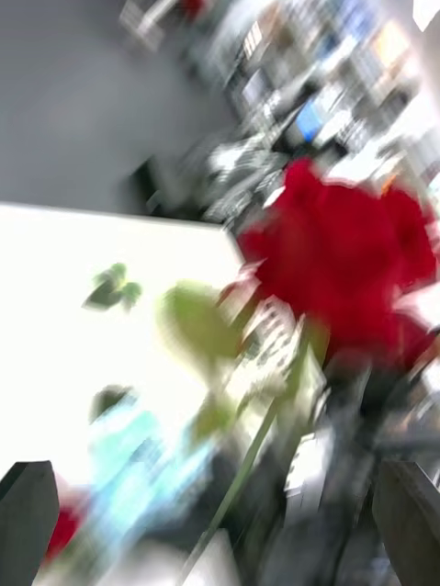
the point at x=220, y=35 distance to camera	4.61 m
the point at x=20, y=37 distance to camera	2.00 m
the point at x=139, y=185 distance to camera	2.27 m
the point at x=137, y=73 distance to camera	3.08 m
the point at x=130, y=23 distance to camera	3.37 m
